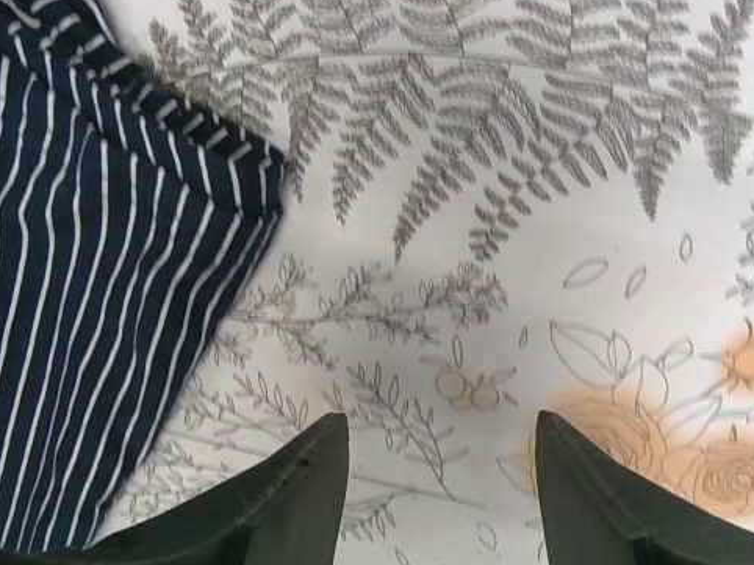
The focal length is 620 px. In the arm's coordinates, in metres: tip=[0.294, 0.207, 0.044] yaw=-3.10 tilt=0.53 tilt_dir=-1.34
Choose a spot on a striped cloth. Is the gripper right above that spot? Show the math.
Striped cloth: at (113, 212)
Where the gripper would land: (454, 377)
Error right in the picture ≈ -0.090 m
Error up in the picture ≈ 0.047 m
Picture right, in the arm's axes = (cos(yaw), sin(yaw)) = (cos(-3.10), sin(-3.10)) = (-0.999, -0.042)
Picture up, in the arm's axes = (-sin(yaw), cos(yaw)) = (0.042, -0.999)
Move = error right × picture right + error up × picture up = -0.090 × (-0.999, -0.042) + 0.047 × (0.042, -0.999) = (0.092, -0.043) m
New position = tip + move = (0.294, 0.207) + (0.092, -0.043) = (0.386, 0.164) m
Length of the move = √(0.092² + (-0.043)²) = 0.102 m
Lined up (within 0.02 m)? 0.102 ≥ 0.02, so no
